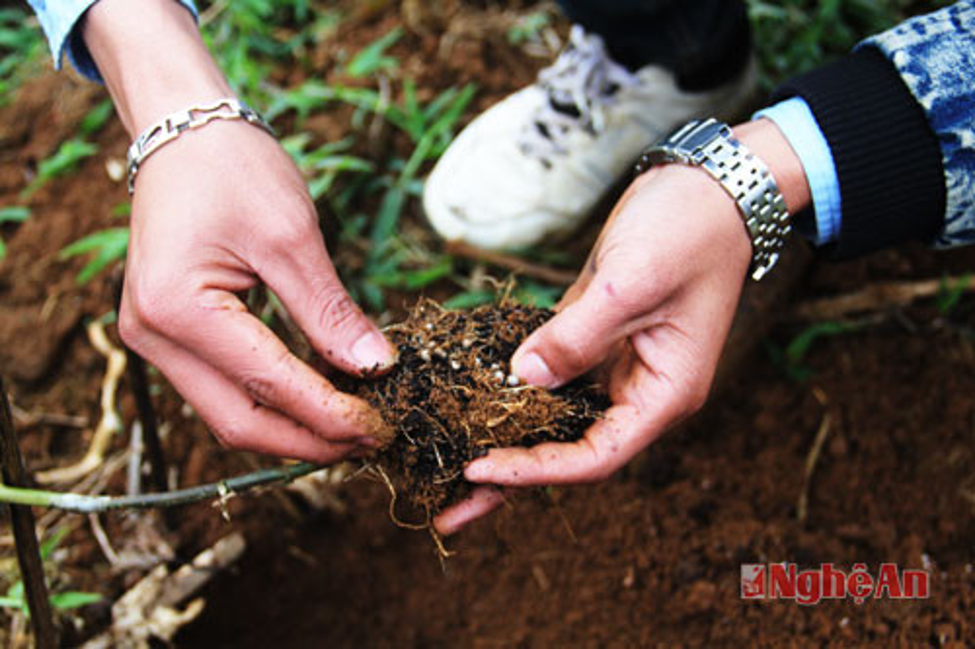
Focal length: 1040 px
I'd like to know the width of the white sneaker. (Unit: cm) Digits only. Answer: 9
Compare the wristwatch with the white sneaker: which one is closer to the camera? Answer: wristwatch
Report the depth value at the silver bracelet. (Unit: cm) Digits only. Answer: 46
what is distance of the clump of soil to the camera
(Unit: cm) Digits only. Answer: 46
